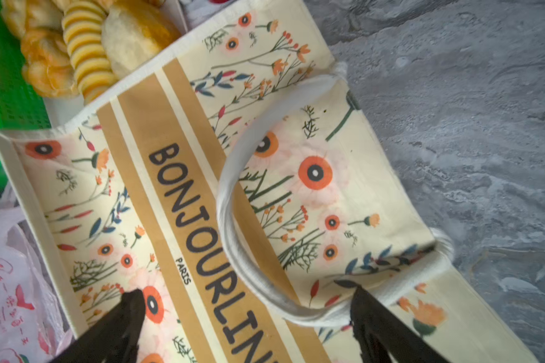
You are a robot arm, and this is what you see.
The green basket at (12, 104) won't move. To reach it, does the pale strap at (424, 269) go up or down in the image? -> Up
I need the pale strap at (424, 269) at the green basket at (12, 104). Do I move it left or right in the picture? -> Left
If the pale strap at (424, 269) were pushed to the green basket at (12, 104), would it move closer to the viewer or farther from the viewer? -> Farther
